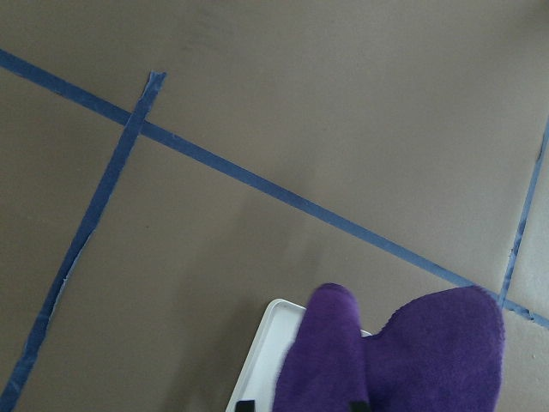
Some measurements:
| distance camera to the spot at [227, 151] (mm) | 297 |
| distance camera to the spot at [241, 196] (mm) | 302 |
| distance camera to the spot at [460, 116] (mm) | 396 |
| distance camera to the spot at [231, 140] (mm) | 298 |
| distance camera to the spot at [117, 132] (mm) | 265 |
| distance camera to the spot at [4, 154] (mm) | 239 |
